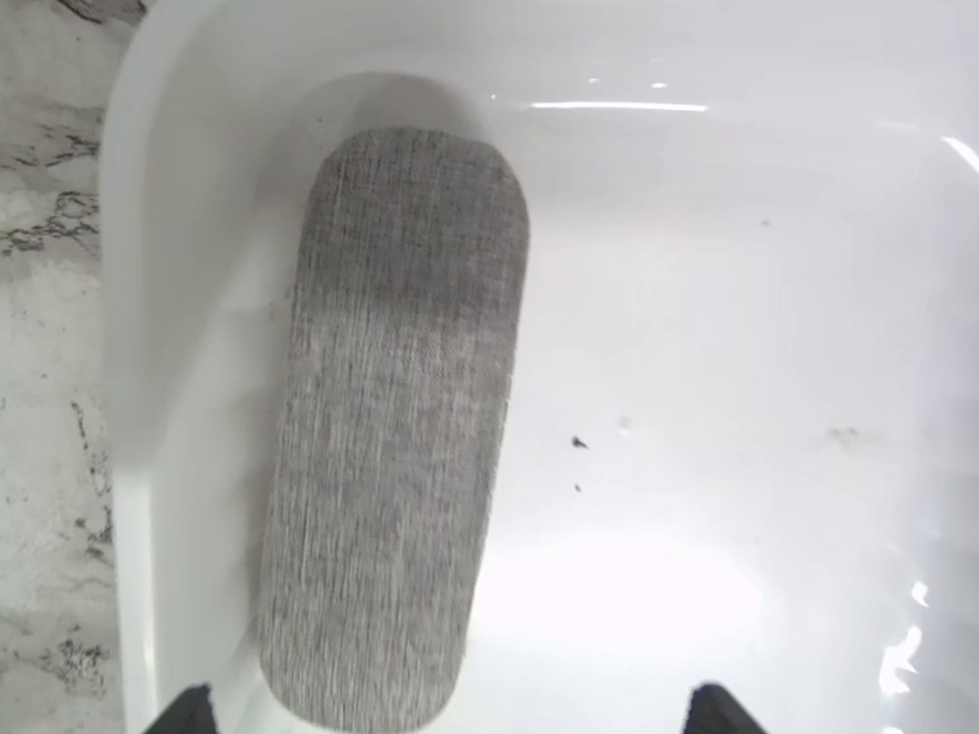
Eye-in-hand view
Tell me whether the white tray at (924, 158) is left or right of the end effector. From what I can see, right.
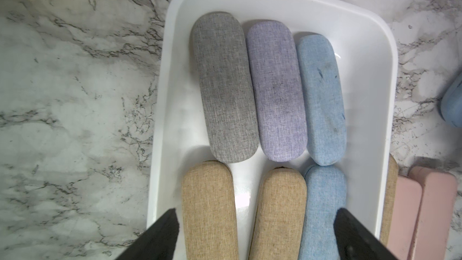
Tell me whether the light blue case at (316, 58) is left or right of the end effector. From what I can see, right.
